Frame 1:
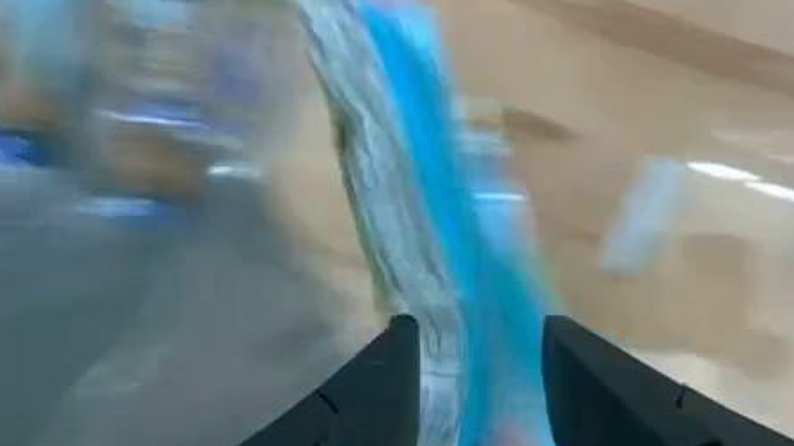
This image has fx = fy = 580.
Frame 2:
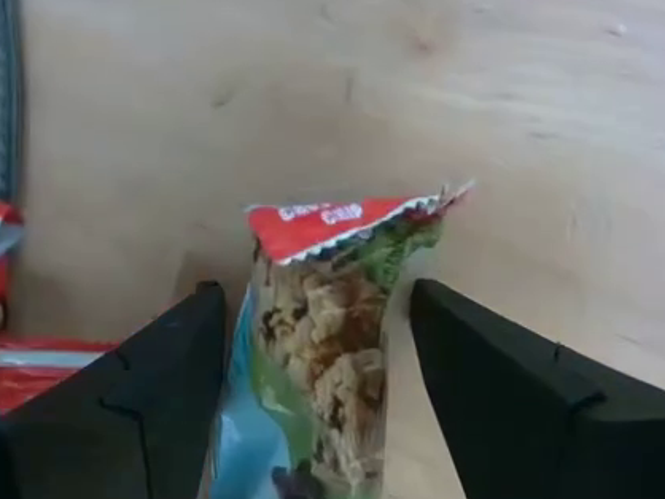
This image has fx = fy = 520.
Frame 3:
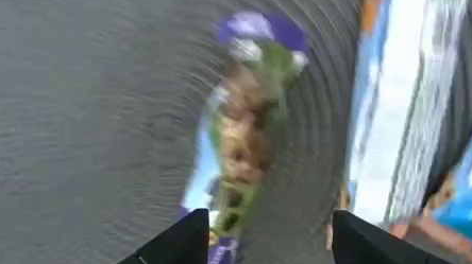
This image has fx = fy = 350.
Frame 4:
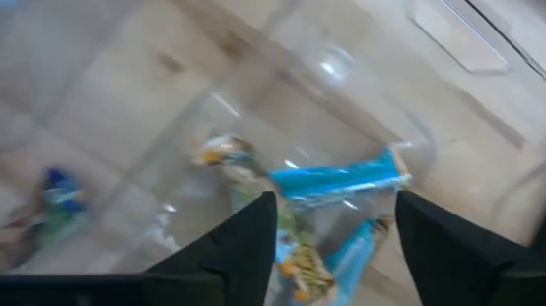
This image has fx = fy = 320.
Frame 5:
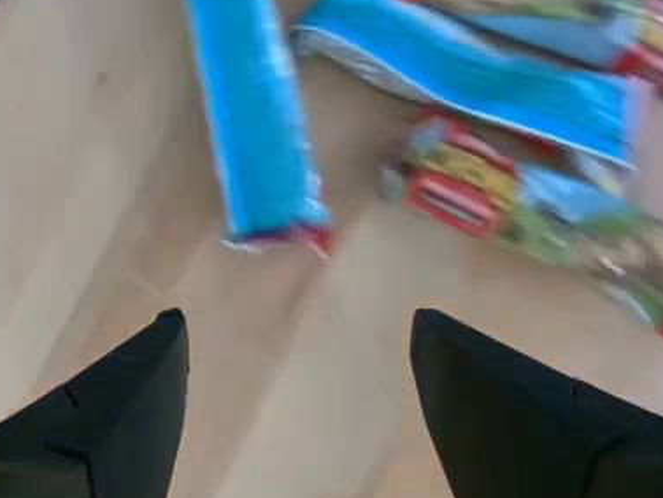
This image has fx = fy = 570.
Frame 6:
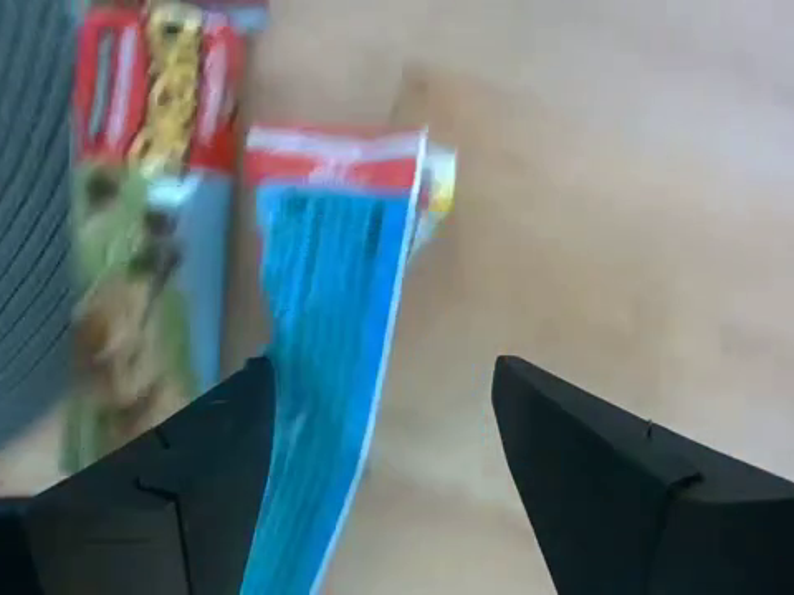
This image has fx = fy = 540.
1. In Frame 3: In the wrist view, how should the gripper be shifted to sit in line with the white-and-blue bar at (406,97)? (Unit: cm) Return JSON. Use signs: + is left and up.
{"left_cm": -4.8, "up_cm": 3.6}
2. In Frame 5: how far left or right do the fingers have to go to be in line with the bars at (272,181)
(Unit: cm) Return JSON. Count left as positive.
{"left_cm": 0.6}
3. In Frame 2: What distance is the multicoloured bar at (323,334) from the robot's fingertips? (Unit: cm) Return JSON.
{"estimate_cm": 2.3}
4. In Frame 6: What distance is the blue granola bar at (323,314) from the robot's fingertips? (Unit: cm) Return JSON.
{"estimate_cm": 2.1}
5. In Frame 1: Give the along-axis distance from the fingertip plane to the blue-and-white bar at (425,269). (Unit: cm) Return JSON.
{"estimate_cm": 8.9}
